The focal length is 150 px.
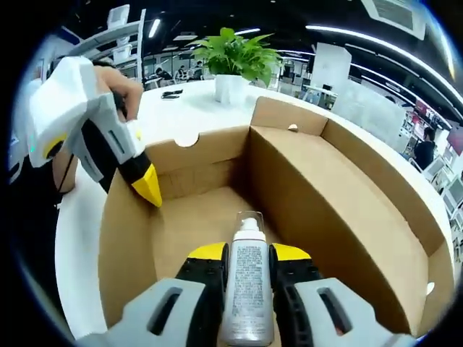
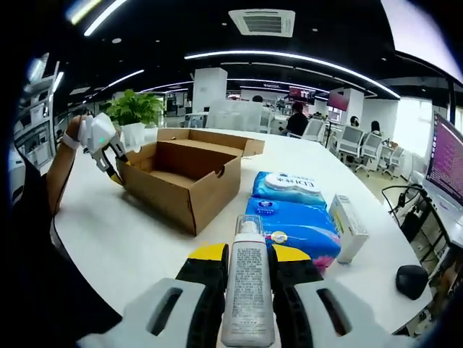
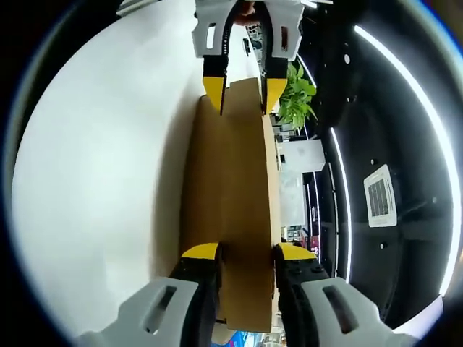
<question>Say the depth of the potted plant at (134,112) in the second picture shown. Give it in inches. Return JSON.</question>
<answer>{"answer_in": 23.9}</answer>
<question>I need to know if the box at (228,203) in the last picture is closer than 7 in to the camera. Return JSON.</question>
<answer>{"answer": true}</answer>
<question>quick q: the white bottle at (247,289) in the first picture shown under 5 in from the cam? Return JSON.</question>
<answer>{"answer": true}</answer>
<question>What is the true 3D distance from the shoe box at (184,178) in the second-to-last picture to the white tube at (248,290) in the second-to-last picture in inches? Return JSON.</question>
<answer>{"answer_in": 14.7}</answer>
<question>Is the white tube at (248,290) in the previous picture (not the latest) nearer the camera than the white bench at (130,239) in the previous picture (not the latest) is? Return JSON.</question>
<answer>{"answer": true}</answer>
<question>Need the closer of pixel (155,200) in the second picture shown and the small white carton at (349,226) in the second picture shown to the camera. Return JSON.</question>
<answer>{"answer": "small white carton at (349,226) in the second picture shown"}</answer>
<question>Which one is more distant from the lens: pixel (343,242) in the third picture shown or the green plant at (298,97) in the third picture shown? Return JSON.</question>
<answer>{"answer": "pixel (343,242) in the third picture shown"}</answer>
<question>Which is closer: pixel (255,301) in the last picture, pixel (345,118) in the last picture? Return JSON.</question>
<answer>{"answer": "pixel (255,301) in the last picture"}</answer>
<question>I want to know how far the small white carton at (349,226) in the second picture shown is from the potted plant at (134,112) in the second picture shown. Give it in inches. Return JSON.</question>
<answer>{"answer_in": 37.3}</answer>
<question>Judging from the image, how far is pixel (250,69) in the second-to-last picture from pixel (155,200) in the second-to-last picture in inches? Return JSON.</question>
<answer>{"answer_in": 241.3}</answer>
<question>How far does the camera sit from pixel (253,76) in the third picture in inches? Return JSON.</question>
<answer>{"answer_in": 31.3}</answer>
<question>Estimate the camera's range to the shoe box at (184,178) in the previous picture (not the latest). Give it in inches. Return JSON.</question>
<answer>{"answer_in": 15.8}</answer>
